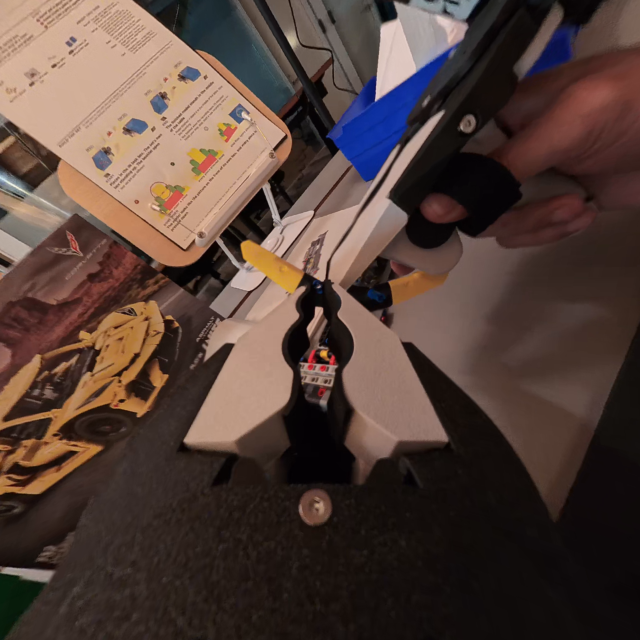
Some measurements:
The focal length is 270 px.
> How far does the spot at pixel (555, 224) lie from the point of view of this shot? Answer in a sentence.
The distance between the lens and the spot at pixel (555, 224) is 14.1 cm.
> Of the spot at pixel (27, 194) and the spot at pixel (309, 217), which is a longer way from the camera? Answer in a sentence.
Between the spot at pixel (27, 194) and the spot at pixel (309, 217), the one lying at greater depth is the spot at pixel (27, 194).
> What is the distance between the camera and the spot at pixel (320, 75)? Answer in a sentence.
The image puts the spot at pixel (320, 75) at a depth of 179.8 cm.
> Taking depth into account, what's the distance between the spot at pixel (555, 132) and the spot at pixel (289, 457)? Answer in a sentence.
The distance separating the spot at pixel (555, 132) and the spot at pixel (289, 457) is roughly 24.8 cm.
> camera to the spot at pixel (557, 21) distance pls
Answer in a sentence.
The spot at pixel (557, 21) has a depth from the camera of 10.5 cm.
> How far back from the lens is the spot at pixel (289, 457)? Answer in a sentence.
The camera depth at the spot at pixel (289, 457) is 21.8 cm.
